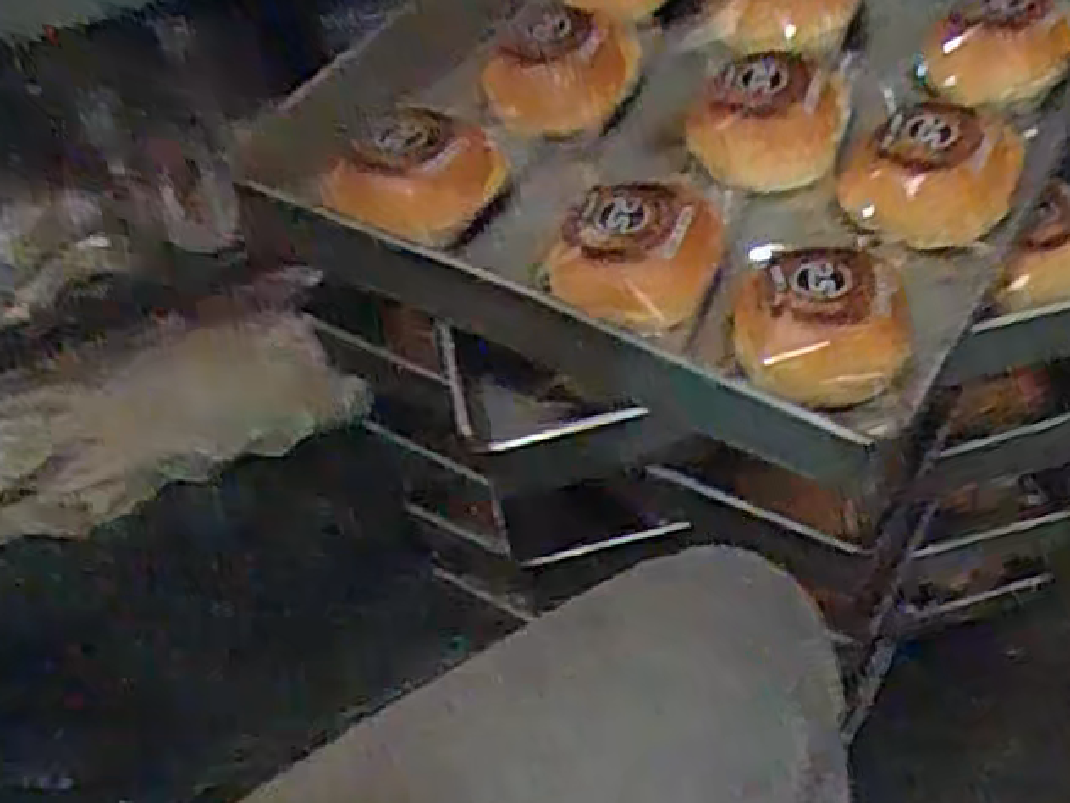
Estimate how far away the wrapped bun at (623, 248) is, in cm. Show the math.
Edge pixels: (544, 261), (723, 261)
Actual size ≈ 9.8 cm
Size in pixels = 723 - 544 = 179 px
Focal length ≈ 1130 px
Distance from the camera = focal length * actual size / size in pixels = 1130 * 9.8 / 179 = 61.9 cm
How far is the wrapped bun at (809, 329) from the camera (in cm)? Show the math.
Edge pixels: (730, 329), (911, 328)
Actual size ≈ 9.3 cm
Size in pixels = sqrt((911 - 730)^2 + (329 - 328)^2) = 181 px
Distance from the camera = focal length * actual size / size in pixels = 1130 * 9.3 / 181 = 58.1 cm
